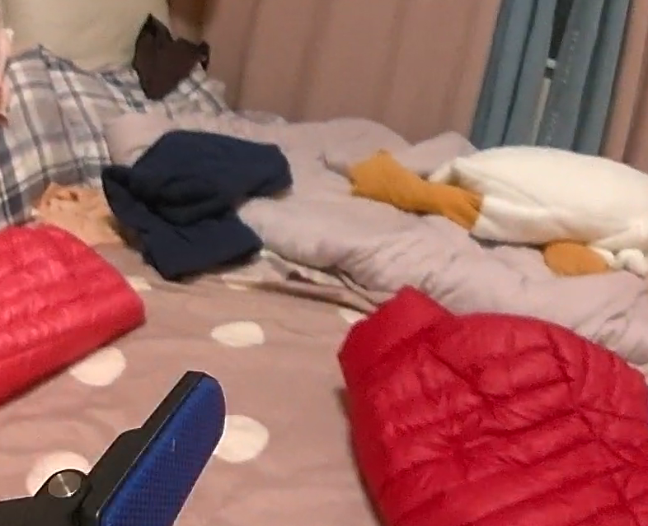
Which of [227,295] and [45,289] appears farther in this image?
[227,295]

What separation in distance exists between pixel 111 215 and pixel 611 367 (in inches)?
33.61

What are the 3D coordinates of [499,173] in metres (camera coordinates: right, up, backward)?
(0.315, 0.163, -0.876)

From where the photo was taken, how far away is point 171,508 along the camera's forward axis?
0.297 feet

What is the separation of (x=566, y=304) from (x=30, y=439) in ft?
2.311

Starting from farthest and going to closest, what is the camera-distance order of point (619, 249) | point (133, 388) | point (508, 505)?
point (619, 249) > point (133, 388) > point (508, 505)

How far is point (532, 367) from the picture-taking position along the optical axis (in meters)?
0.408

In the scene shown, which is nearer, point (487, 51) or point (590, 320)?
point (590, 320)

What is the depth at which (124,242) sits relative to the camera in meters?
0.842

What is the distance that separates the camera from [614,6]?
44.56 inches

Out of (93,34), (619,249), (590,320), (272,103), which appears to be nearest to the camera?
(590,320)

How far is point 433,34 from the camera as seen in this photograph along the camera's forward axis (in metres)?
1.409

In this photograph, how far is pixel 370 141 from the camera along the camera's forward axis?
1.368 m

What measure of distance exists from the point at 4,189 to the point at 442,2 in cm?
127.4

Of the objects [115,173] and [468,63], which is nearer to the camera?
[115,173]

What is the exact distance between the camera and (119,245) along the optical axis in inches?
32.67

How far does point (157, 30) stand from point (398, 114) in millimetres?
791

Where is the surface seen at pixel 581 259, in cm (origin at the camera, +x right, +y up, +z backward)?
(44.1, 0.2, -80.0)

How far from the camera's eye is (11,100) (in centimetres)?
82.9

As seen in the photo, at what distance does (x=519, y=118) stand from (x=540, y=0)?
1.205 feet

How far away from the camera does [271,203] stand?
36.95 inches

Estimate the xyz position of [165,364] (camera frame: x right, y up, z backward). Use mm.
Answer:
(-193, -120, -582)

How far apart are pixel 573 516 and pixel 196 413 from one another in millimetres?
326
